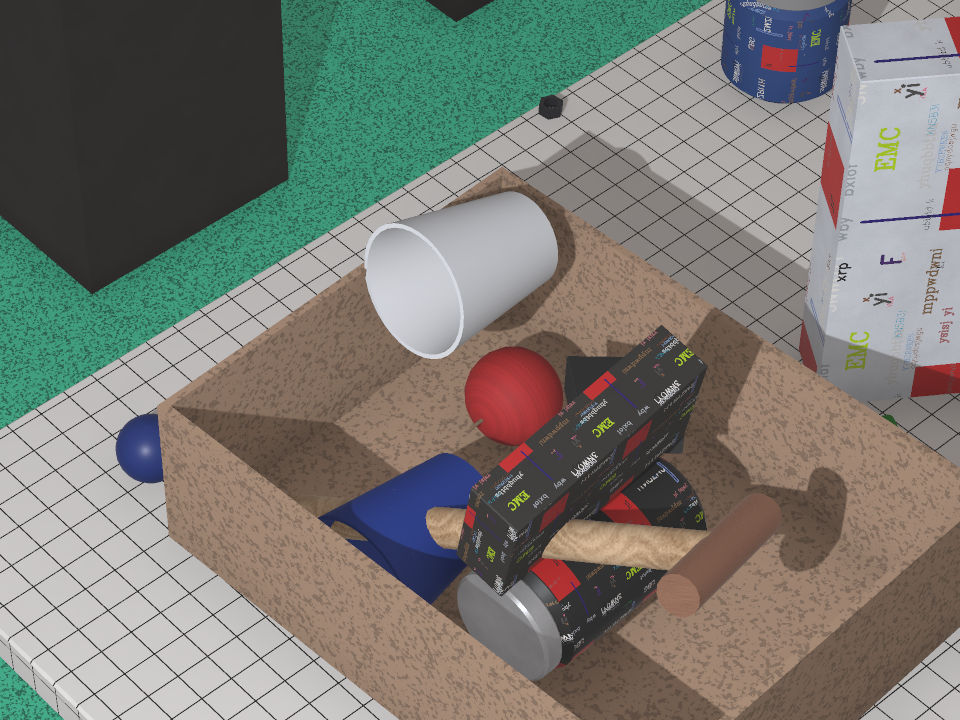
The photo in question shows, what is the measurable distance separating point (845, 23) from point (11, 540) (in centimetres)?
71.1

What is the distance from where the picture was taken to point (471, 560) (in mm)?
1760

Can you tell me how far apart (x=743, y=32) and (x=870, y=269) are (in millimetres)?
320

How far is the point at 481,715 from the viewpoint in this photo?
1721 millimetres

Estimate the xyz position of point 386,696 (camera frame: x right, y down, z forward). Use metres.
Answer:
(-0.056, 0.200, 1.796)

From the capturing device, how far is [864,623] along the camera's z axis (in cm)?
172.8

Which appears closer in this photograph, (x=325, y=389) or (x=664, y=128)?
(x=325, y=389)

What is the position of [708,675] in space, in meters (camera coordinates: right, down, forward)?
(0.138, 0.191, 1.823)

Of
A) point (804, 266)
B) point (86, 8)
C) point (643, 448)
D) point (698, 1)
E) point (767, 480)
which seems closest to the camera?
point (643, 448)

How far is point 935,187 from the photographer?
1852mm

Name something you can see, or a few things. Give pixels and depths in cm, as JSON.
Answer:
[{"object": "cup", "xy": [479, 262], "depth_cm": 184.9}, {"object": "nut", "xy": [550, 103], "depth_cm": 218.4}]

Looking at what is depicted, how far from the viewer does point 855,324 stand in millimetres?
1931

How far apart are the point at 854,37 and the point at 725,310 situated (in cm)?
29.0

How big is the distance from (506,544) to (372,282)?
258mm

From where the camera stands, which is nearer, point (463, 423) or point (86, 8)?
point (463, 423)

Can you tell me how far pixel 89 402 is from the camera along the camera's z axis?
77.81 inches

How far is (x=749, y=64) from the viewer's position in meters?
2.171

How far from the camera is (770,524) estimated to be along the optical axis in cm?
174.0
